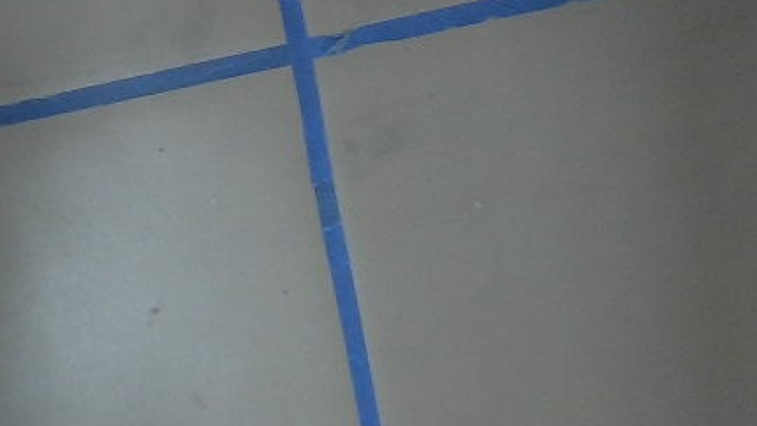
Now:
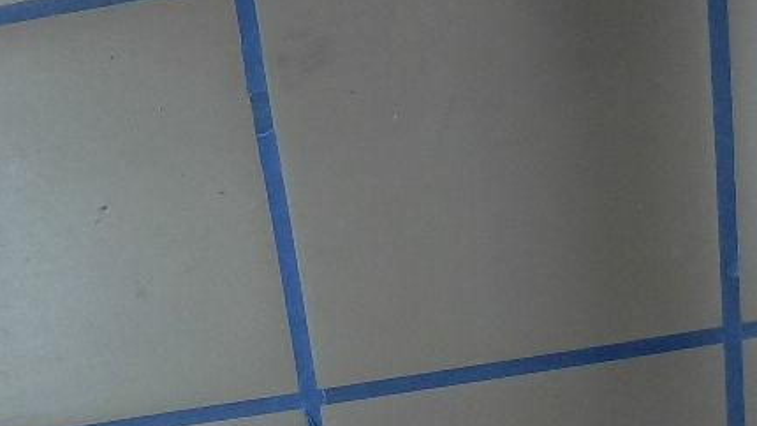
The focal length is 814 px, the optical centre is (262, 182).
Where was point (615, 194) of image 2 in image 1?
[731, 285]
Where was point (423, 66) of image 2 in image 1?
[508, 148]
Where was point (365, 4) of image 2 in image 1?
[441, 82]
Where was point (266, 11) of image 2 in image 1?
[330, 94]
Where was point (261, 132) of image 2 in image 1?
[327, 226]
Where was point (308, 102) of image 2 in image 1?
[379, 192]
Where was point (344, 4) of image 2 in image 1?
[417, 83]
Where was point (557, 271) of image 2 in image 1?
[665, 372]
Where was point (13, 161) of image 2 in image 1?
[56, 262]
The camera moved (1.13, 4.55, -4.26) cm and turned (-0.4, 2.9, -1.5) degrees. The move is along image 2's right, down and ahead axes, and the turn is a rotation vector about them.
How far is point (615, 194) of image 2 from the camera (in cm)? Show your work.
In image 1: (731, 285)
Lens distortion: small
With the camera's turn undone = (731, 285) rotated by (0.4, -2.9, 1.5) degrees = (675, 288)
Parallax in y = 288 - 194 = 94 px
Pixels from centre = 288 - 182 = 106 px
Depth = (focal length · move down - pixels from centre · move ahead) / parallax = (814 · 4.55 - 106 · (-4.26)) / 94 = (3703.7 - (-451.56)) / 94 = 4155.26 / 94 = 44.2 cm
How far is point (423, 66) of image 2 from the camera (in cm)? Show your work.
In image 1: (508, 148)
Lens distortion: small
With the camera's turn undone = (508, 148) rotated by (0.4, -2.9, 1.5) degrees = (465, 149)
Parallax in y = 149 - 66 = 83 px
Pixels from centre = 149 - 182 = -33 px
Depth = (focal length · move down - pixels from centre · move ahead) / parallax = (814 · 4.55 - (-33) · (-4.26)) / 83 = (3703.7 - 140.58) / 83 = 3563.12 / 83 = 42.9 cm
